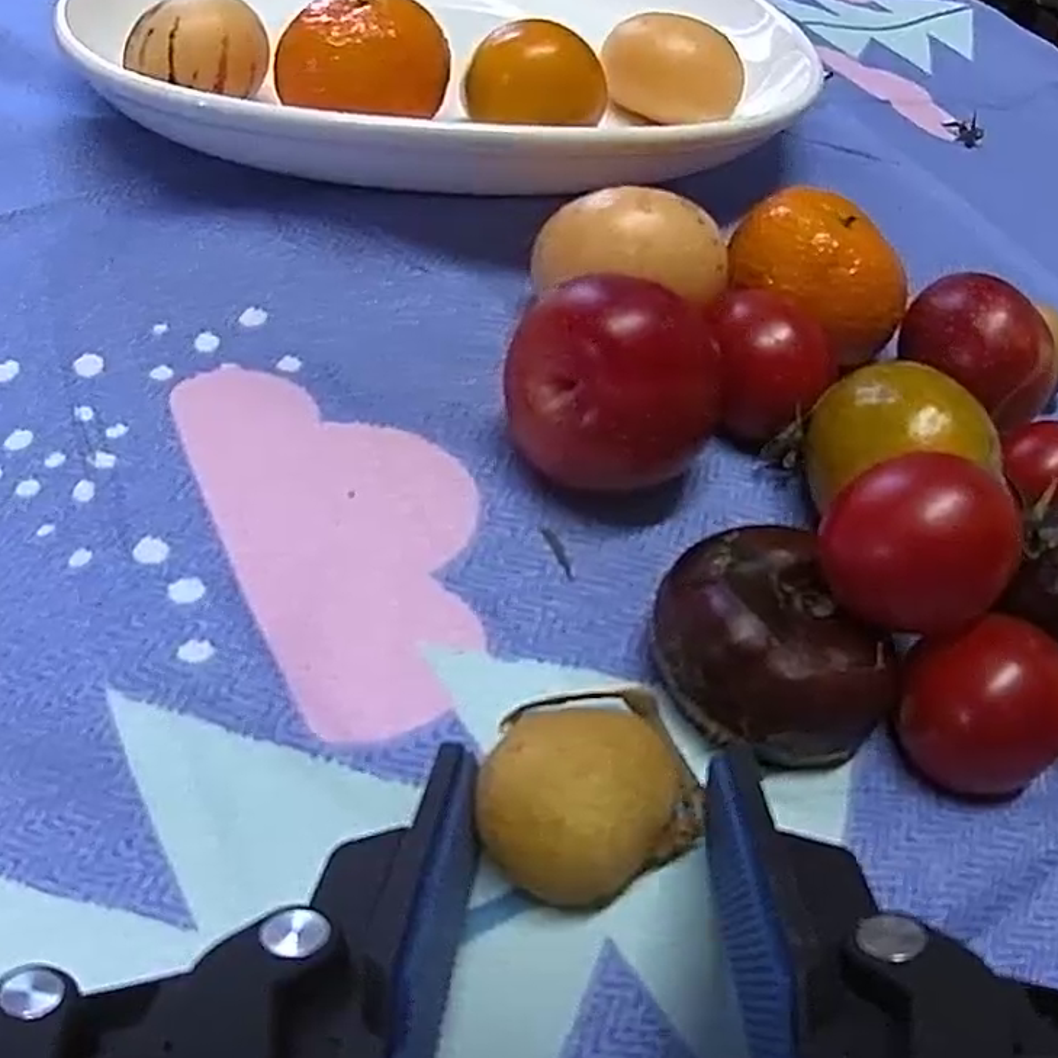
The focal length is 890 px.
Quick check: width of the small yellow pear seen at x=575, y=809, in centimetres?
Just about 2.9 centimetres.
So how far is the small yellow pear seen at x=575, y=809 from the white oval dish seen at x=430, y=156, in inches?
About 5.6 inches, straight-line.
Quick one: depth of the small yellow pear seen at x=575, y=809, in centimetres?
It's roughly 10.7 centimetres from the lens.
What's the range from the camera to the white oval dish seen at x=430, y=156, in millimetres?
Looks like 180 millimetres.
